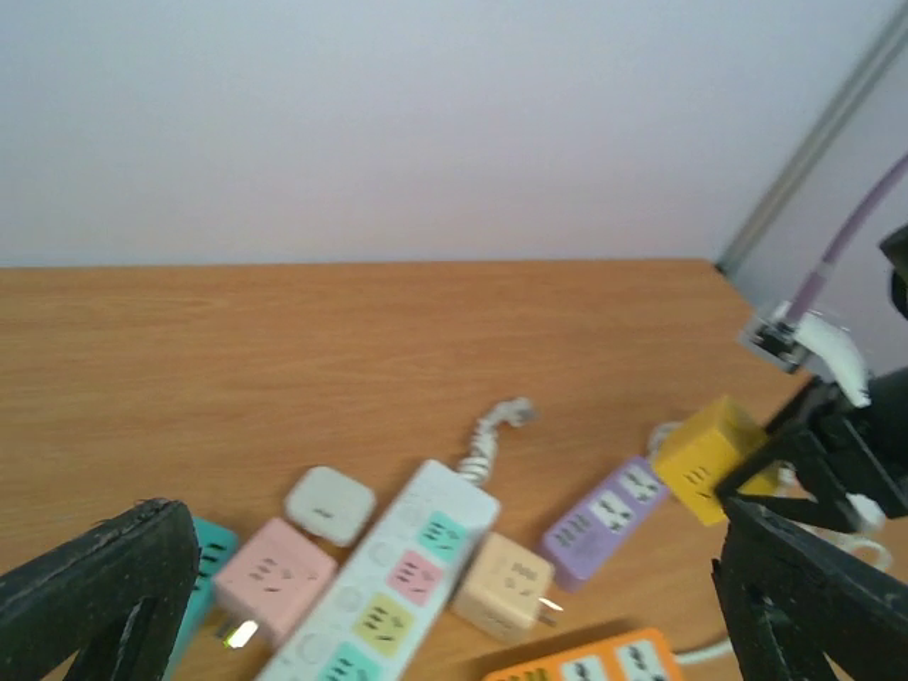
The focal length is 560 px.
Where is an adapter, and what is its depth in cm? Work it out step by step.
Pixel: (502, 589)
Edge pixels: (484, 630), (530, 551)
Apparent size = sqrt((530 - 484)^2 + (630 - 551)^2) = 91 px
Real size: about 6.8 cm
Distance from the camera = focal length * real size / apparent size = 560 * 6.8 / 91 = 41.8 cm
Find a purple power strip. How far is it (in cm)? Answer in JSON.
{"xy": [598, 525], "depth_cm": 49.7}
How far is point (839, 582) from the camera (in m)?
0.065
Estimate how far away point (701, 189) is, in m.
0.824
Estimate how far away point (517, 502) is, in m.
0.531
